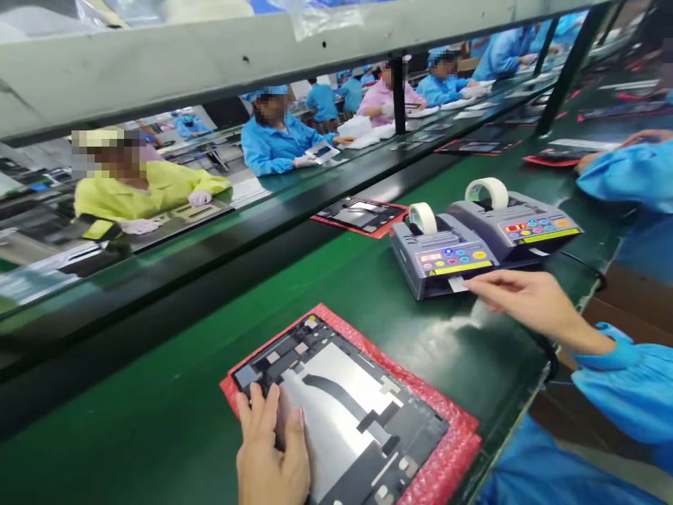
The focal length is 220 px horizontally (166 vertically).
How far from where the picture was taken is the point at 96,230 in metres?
0.86

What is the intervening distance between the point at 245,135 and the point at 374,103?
38.84 inches

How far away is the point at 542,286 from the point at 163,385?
606 mm

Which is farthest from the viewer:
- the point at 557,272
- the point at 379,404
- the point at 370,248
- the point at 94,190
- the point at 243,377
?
the point at 94,190

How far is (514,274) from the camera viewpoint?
236 millimetres

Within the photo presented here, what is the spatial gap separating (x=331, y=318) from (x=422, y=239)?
228 millimetres

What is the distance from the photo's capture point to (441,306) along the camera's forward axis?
1.241ft

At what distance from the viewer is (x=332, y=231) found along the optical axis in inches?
25.25

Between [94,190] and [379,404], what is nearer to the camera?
[379,404]

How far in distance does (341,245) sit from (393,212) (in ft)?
0.71

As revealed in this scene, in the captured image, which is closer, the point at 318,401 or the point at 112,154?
the point at 318,401

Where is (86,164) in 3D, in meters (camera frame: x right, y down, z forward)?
(-0.982, -0.460, 0.926)

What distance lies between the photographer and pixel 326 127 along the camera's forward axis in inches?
163.49

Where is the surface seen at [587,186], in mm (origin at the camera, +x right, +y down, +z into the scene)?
(564, -197, 465)

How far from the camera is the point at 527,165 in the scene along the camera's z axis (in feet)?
2.24

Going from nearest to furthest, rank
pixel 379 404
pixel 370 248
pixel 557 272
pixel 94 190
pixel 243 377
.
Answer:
pixel 379 404, pixel 243 377, pixel 557 272, pixel 370 248, pixel 94 190

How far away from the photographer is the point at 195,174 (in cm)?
109.9

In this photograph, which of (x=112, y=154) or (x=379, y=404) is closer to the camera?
(x=379, y=404)

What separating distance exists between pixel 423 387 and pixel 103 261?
1055 millimetres

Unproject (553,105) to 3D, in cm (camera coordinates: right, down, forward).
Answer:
(78.2, -69.7, 75.4)

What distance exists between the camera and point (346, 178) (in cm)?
125.9

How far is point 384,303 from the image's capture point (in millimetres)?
409

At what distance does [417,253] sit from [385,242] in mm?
231
